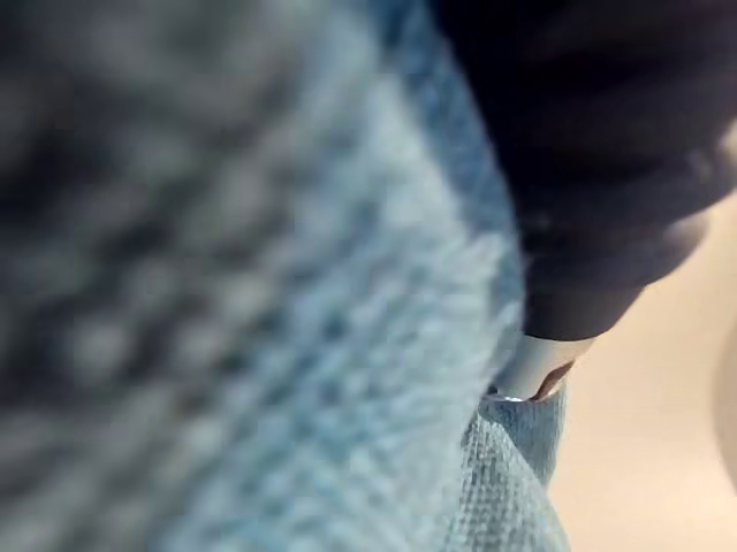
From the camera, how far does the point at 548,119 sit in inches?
2.88

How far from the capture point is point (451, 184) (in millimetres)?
70

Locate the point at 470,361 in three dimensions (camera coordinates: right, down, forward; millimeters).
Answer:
(20, 16, 74)

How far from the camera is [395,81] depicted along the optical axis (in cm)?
6.1

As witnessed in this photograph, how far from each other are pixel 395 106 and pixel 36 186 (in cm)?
5.2

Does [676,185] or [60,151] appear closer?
[60,151]

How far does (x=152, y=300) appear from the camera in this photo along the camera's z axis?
49 mm

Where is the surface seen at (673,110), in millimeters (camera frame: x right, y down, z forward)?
(57, -34, 67)

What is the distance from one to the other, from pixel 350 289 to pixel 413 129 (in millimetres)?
31

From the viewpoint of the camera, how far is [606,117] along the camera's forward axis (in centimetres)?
6.3

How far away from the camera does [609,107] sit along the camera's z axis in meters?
0.070

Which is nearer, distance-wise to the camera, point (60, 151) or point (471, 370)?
point (60, 151)

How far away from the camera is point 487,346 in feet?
0.237

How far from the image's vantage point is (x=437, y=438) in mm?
78

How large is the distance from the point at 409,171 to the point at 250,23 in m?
0.032

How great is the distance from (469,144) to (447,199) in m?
0.012

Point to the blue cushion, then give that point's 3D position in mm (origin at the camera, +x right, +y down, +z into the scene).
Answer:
(288, 344), at (-15, 10, 60)
